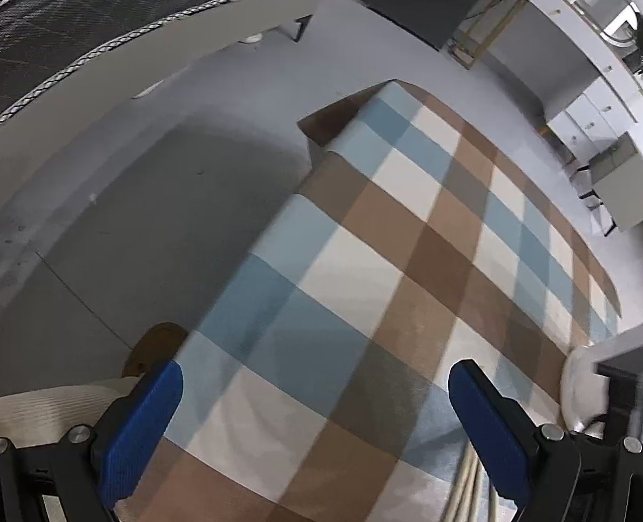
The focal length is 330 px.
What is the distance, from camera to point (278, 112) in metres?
0.775

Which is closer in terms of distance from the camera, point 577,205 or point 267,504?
point 267,504

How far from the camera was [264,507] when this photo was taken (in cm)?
15.5

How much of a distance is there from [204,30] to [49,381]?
28.16 inches

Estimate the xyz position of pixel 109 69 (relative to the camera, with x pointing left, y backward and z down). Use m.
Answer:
(0.342, -0.395, -0.318)

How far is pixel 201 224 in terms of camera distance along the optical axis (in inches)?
23.02

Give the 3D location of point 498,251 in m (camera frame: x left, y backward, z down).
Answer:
(-0.188, -0.320, -0.011)

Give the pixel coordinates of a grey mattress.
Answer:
(44,13)

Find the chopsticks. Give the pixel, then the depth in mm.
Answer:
(460, 509), 191 mm

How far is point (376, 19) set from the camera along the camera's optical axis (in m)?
1.312

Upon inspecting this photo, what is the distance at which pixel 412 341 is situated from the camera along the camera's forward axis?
237mm

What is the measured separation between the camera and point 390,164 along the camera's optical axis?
308 millimetres

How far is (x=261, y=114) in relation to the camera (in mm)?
751

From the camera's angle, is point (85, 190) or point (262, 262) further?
point (85, 190)

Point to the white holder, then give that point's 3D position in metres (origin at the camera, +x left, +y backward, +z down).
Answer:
(579, 380), at (-0.275, -0.257, 0.123)

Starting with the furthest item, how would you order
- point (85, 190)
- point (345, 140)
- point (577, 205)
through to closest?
point (577, 205)
point (85, 190)
point (345, 140)

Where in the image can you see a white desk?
(601, 62)

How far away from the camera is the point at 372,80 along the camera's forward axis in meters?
1.010

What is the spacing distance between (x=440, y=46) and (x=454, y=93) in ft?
1.366

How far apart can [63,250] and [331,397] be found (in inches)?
21.40

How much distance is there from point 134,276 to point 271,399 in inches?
16.97
